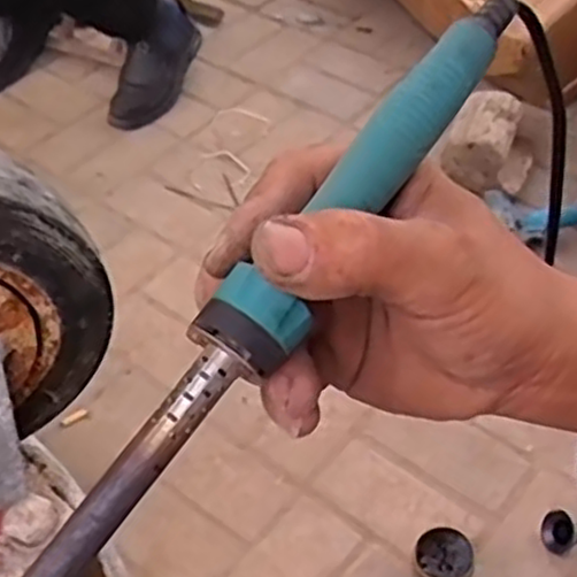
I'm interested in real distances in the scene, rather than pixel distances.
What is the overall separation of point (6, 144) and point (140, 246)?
0.357 m

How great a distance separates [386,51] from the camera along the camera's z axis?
1.533m

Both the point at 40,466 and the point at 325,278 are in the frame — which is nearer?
the point at 325,278

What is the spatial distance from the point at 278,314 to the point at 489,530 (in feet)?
2.385

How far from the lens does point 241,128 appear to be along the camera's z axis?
1393 mm

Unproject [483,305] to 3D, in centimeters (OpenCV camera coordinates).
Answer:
(5.7, 0.5, 23.2)

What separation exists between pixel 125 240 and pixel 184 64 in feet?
1.256

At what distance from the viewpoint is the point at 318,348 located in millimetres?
270

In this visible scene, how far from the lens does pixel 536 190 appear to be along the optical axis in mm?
1262

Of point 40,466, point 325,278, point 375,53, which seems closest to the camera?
point 325,278

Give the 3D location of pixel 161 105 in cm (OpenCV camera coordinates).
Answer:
(-21.9, -31.1, 142.9)

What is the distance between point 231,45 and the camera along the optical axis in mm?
1580

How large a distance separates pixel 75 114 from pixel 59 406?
1.295 m

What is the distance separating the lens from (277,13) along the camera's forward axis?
165.1 centimetres

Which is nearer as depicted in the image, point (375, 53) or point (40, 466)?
point (40, 466)

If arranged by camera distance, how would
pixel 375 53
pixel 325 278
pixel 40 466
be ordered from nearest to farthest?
pixel 325 278 < pixel 40 466 < pixel 375 53

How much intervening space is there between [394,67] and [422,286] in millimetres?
1353

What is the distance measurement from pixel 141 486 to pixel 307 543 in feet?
2.307

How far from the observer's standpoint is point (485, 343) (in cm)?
23.7

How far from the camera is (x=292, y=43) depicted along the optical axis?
1.566 meters

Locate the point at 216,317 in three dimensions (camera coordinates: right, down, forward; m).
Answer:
(-0.020, 0.008, 0.217)

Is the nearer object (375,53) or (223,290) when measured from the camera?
(223,290)

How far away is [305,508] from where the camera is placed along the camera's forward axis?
886mm
